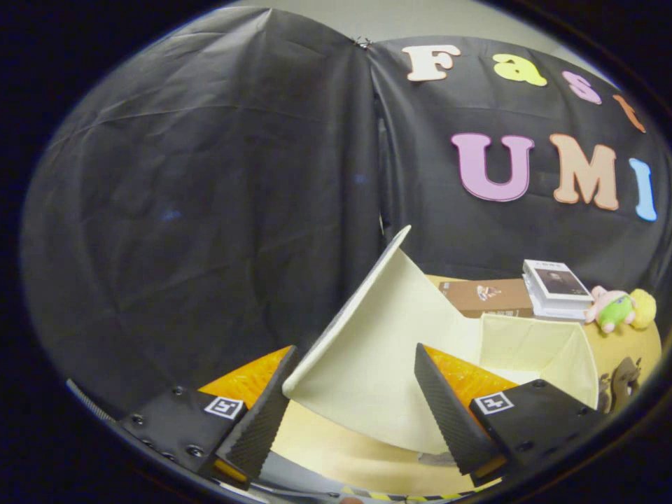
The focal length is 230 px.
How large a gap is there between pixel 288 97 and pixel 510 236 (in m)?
0.986

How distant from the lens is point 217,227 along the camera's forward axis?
0.456 meters

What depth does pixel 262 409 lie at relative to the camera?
0.225 ft

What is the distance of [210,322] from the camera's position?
448mm

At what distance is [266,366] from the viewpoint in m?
0.110

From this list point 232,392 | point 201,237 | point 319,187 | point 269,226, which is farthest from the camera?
point 319,187

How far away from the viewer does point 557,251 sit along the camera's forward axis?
59.8 centimetres

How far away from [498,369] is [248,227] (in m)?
0.653

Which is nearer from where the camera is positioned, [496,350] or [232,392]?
[232,392]

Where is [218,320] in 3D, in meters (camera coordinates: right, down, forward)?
(-0.278, 0.178, 0.464)

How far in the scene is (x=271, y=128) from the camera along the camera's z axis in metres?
0.513

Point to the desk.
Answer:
[635, 344]

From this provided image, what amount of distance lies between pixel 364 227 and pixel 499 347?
2.152ft

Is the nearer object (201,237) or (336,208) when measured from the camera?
(201,237)

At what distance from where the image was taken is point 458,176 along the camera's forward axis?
795mm

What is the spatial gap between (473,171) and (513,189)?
0.184 metres

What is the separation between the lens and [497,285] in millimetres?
549

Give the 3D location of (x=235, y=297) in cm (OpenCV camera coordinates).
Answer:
(-24.1, 12.1, 49.9)
